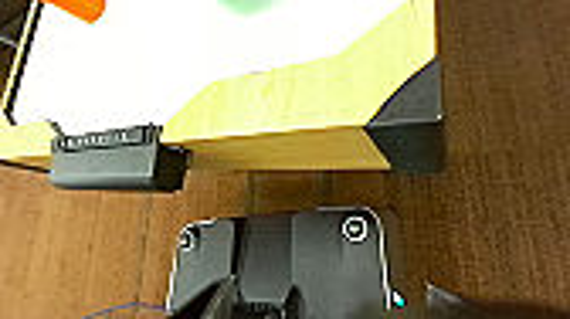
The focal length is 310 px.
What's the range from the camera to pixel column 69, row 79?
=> 0.49 meters
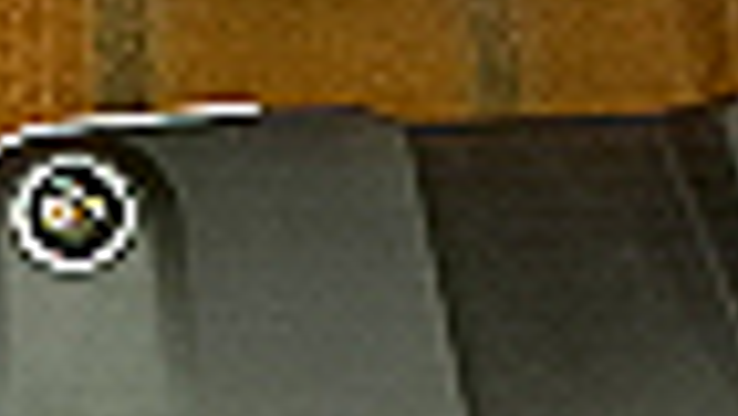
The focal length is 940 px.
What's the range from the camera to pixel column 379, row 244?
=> 0.47 meters
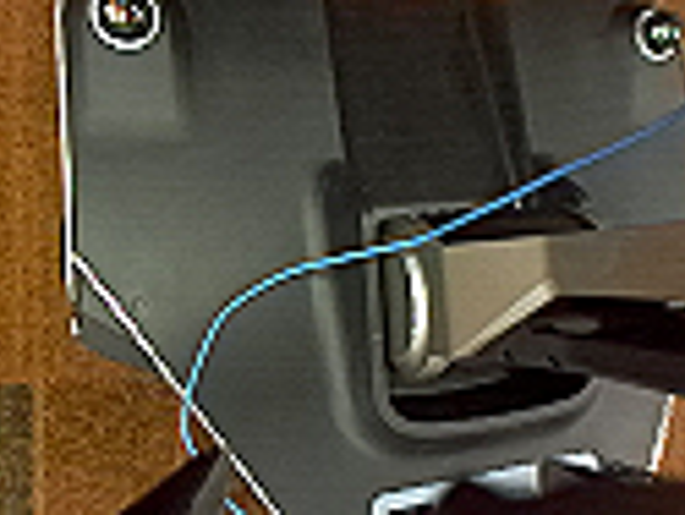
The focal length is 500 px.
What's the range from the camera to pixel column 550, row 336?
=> 0.28 meters
